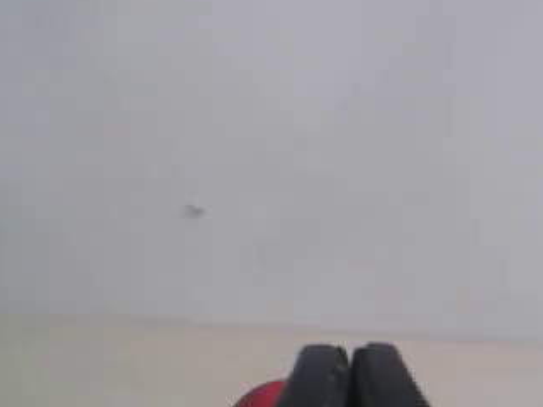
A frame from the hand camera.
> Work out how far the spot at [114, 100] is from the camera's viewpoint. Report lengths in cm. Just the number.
76.2
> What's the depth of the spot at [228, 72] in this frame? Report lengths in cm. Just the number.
70.5
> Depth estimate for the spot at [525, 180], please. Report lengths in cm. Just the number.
64.5
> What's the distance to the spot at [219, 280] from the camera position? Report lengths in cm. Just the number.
81.0
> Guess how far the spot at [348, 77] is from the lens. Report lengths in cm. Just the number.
66.5
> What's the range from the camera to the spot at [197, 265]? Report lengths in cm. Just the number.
81.2
